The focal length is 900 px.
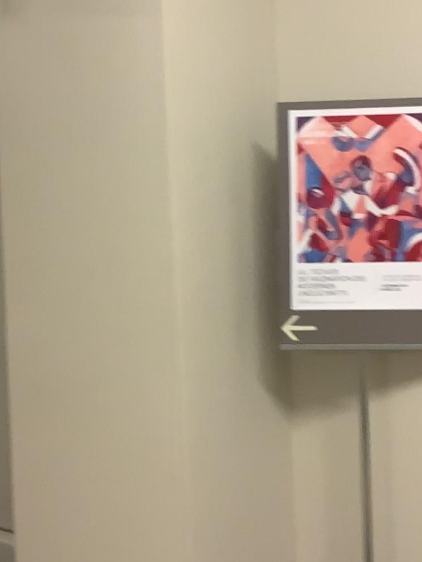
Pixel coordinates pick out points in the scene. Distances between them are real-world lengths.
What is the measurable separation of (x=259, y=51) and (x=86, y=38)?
22.4 inches

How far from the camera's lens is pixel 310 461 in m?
3.09

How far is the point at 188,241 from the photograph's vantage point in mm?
2543

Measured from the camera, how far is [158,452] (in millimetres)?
2652

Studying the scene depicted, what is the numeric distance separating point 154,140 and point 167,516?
108 cm

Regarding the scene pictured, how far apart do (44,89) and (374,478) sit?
5.33 feet

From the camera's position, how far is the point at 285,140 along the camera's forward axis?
265 centimetres

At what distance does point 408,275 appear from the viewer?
8.69 ft

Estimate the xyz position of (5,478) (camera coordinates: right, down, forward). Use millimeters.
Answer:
(-824, 792, 3689)

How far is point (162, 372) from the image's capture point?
2.60 meters

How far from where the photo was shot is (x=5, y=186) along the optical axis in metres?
2.95

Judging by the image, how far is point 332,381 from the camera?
9.90ft

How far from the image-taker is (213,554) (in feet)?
8.83

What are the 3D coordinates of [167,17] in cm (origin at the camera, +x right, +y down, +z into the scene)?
(-12, -73, 247)

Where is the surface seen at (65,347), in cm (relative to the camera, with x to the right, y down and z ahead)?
(-45, 21, 284)
